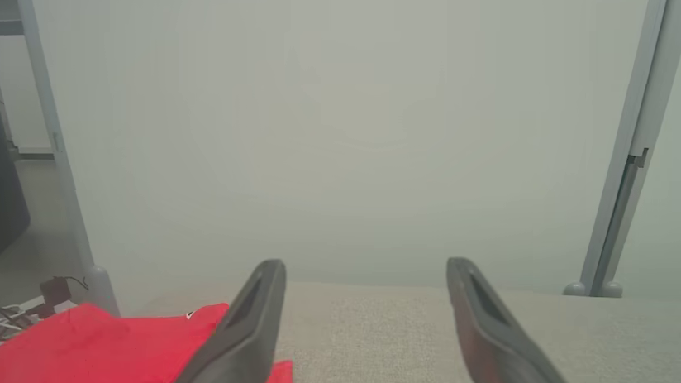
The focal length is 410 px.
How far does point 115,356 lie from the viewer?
302 mm

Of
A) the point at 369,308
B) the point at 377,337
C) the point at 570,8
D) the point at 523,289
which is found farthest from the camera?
the point at 523,289

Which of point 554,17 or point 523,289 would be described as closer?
point 554,17

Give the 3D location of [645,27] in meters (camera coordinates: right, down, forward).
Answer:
(0.473, -0.256, 0.613)

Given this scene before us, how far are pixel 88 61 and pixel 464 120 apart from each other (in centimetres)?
63.0

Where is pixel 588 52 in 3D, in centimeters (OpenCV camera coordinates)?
(39.2, -22.0, 63.3)

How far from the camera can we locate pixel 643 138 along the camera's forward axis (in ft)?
2.17

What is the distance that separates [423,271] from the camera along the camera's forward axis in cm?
76.9

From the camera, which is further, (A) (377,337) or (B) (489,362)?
(A) (377,337)

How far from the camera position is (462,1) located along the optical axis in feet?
2.10

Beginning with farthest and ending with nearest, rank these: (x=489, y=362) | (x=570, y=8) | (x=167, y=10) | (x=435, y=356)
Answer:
(x=167, y=10) → (x=570, y=8) → (x=435, y=356) → (x=489, y=362)

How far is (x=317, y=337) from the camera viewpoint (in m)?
0.39

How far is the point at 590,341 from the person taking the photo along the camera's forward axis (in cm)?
36.4

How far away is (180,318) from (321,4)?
0.51 m

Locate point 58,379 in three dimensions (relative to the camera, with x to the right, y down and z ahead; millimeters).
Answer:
(-196, 130, 277)

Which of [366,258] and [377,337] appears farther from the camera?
[366,258]

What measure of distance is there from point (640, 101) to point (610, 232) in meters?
0.24

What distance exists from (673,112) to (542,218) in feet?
0.89

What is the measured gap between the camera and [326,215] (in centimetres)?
76.1

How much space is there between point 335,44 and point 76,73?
43.8cm

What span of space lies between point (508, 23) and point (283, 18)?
1.151 ft

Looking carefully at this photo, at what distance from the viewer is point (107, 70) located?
28.54 inches

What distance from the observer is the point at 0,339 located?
38.47 inches
